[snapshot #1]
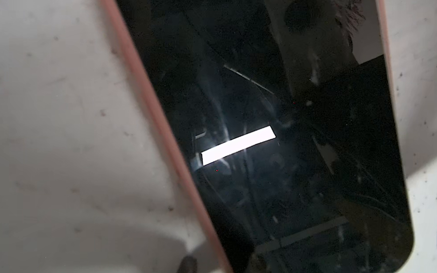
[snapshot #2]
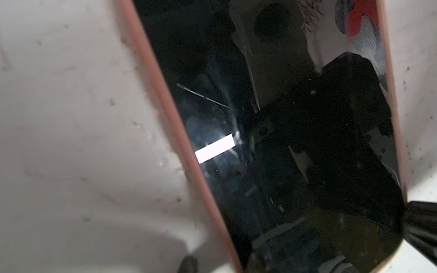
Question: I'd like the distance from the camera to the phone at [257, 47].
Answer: The phone at [257, 47] sits about 8.4 cm away.

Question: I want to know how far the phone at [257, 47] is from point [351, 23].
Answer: I get 3.7 cm.

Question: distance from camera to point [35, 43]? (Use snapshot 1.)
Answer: 6.5 cm, roughly.

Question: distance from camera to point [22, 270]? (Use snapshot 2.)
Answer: I'd estimate 8.1 cm.

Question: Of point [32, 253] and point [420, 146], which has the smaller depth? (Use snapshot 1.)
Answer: Point [32, 253].

